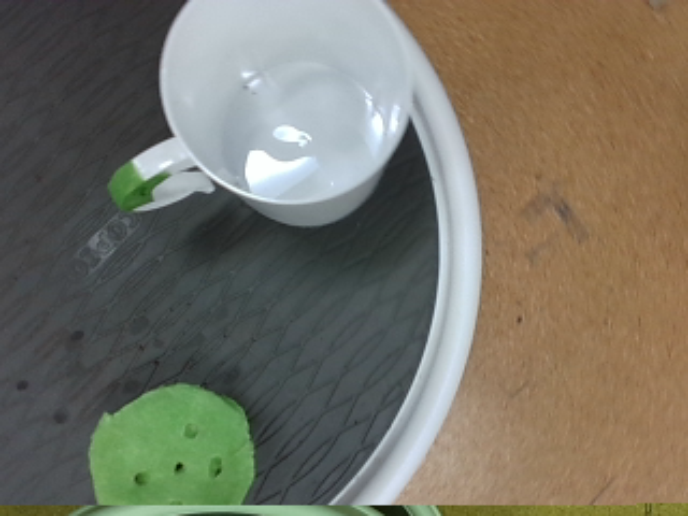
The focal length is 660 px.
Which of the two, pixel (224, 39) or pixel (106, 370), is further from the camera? pixel (106, 370)
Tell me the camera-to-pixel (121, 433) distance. 8.6 in
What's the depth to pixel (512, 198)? 18.0 in
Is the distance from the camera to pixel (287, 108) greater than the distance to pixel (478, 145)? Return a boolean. false
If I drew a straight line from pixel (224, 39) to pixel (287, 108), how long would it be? 1.9 in
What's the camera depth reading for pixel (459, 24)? 18.4 in
